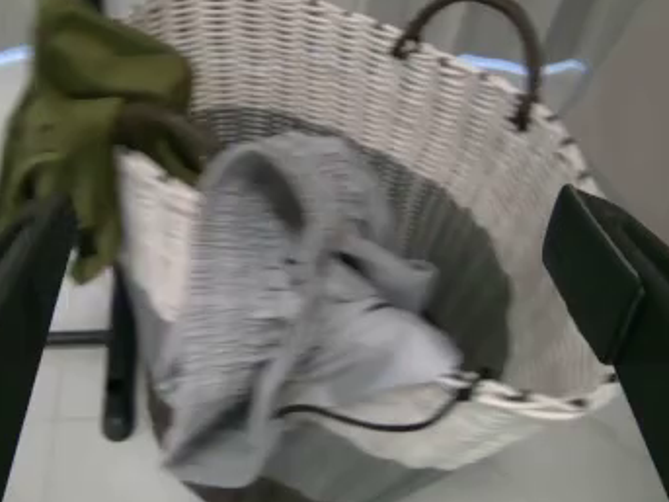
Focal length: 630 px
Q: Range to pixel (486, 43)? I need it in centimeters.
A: 134.6 cm
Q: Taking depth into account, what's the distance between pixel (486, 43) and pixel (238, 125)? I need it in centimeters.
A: 83.8 cm
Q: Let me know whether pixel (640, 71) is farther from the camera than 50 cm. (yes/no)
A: yes
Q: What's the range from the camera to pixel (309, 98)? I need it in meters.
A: 0.655 m
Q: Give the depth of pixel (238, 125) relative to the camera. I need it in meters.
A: 0.688 m
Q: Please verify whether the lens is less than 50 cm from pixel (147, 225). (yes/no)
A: yes
